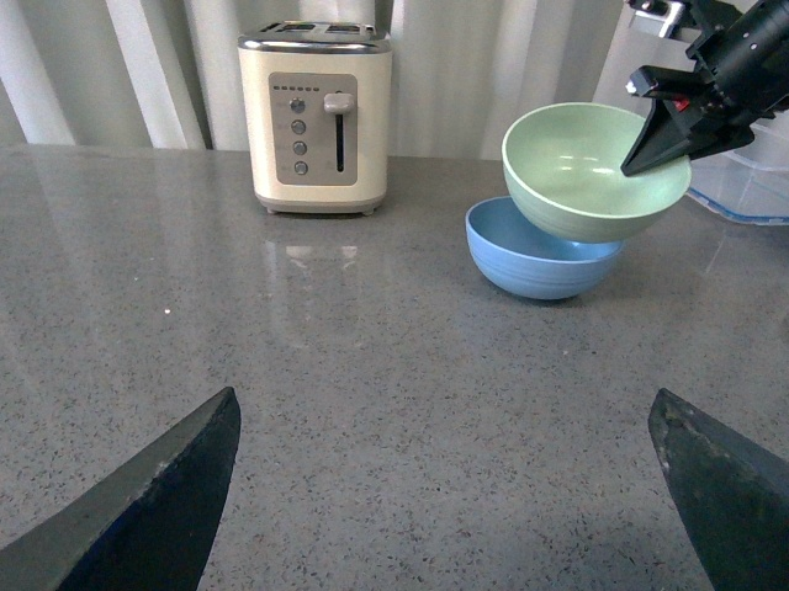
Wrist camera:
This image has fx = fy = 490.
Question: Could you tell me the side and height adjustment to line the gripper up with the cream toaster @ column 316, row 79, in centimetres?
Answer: Left by 8.3 centimeters / up by 2.0 centimeters.

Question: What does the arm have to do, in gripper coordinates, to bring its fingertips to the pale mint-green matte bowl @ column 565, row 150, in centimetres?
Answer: Right by 14.6 centimeters / down by 3.3 centimeters / forward by 37.3 centimeters.

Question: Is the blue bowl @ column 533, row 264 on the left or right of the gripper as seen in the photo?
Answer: Right.

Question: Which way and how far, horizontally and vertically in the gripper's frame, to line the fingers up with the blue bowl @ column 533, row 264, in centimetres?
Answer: Right by 9.9 centimeters / down by 9.5 centimeters.

